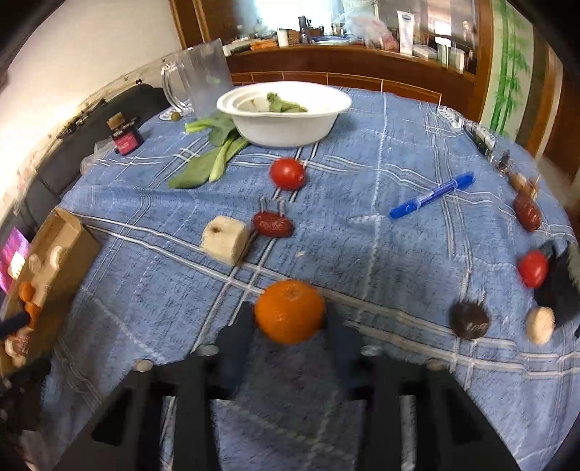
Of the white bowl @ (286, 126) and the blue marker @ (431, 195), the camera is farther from the white bowl.
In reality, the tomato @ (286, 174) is 1.2 in wide.
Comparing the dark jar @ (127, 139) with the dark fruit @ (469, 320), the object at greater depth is the dark jar.
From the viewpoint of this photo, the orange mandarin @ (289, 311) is 4.0 in away.
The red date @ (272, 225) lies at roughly 6.1 in from the camera.
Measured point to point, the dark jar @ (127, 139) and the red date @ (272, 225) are 15.5 in apart.
